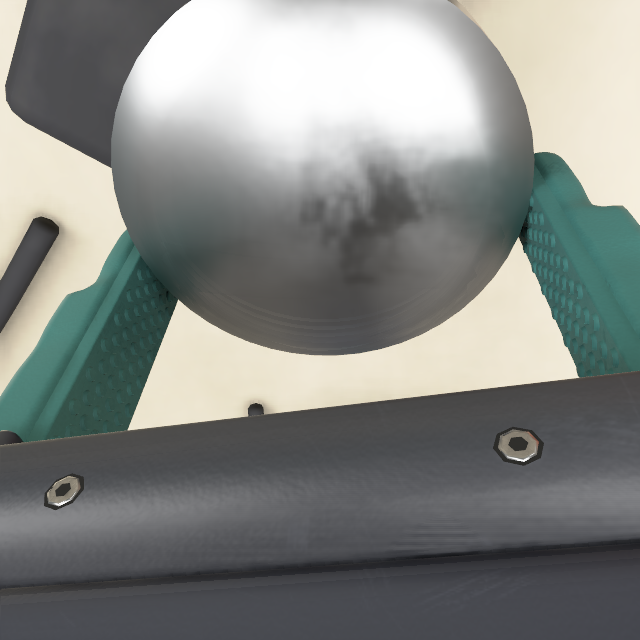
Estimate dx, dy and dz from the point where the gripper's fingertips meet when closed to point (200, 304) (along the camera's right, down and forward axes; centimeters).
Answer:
(-3.3, 2.1, -0.9)

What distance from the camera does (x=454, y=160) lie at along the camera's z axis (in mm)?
114

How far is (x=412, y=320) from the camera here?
139mm

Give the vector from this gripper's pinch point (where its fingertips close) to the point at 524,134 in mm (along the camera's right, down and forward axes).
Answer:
(36, -12, -36)

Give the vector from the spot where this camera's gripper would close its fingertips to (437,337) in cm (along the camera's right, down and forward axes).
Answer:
(7.7, 3.7, 25.0)

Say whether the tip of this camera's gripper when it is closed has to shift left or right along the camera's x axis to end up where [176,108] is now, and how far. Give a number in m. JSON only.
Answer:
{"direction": "left", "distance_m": 0.031}

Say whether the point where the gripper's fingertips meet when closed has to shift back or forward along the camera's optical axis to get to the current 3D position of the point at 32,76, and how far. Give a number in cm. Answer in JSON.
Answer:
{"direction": "forward", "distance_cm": 6.4}

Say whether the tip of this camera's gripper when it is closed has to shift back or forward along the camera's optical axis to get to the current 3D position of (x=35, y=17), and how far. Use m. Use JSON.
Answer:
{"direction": "forward", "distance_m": 0.053}

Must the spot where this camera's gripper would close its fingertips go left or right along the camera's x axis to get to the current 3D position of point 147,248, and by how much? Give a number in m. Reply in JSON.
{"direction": "left", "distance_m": 0.044}

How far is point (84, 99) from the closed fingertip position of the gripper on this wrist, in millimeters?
129

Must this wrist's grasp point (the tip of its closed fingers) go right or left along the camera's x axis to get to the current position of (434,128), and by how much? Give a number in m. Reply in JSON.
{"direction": "right", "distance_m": 0.018}

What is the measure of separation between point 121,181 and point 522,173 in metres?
0.084

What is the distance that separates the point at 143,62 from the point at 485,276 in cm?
8.5

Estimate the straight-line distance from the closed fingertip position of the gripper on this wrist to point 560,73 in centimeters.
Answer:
20.8

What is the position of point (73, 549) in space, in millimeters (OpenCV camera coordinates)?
(-25, 24, 60)

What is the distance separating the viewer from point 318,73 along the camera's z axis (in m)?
0.105

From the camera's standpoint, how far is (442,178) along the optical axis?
0.116 meters

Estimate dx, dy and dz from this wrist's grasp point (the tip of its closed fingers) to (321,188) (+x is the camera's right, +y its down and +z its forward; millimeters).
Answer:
(-4, -2, -32)

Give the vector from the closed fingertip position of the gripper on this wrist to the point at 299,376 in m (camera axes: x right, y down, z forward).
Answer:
(-0.019, 0.066, 0.279)

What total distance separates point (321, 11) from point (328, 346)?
0.076 meters
